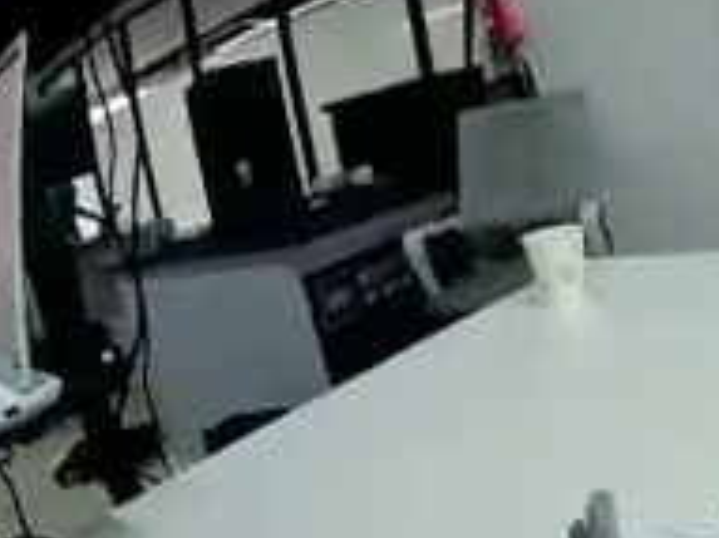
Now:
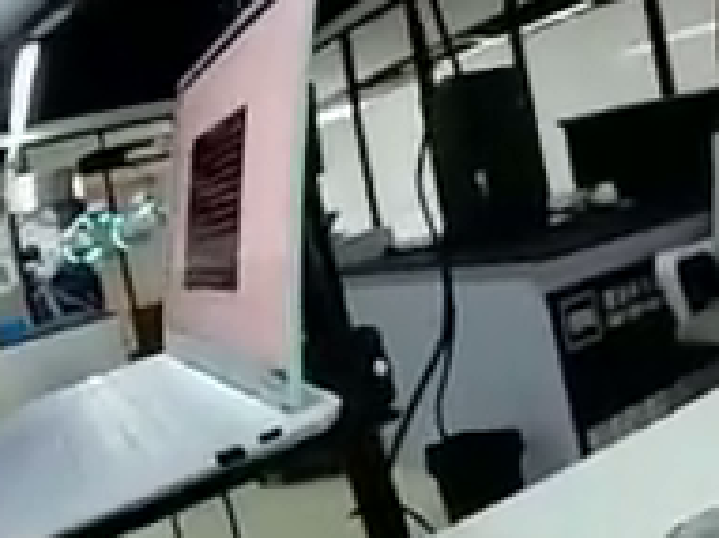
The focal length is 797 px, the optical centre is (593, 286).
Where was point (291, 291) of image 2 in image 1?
[21, 301]
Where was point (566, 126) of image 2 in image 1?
[331, 109]
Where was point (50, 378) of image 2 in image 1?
out of view
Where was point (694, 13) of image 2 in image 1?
out of view
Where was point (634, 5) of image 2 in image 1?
out of view
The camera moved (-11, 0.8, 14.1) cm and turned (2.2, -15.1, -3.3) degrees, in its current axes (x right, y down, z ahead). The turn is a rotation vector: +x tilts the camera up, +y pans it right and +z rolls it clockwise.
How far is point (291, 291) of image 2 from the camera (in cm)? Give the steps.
Same point in image 1: (21, 301)
Lens distortion: too large to triangulate
Depth by eye ≈ 38.7 cm
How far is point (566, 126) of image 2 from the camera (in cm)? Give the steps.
Same point in image 1: (331, 109)
Lens distortion: too large to triangulate
Depth by eye ≈ 375.5 cm
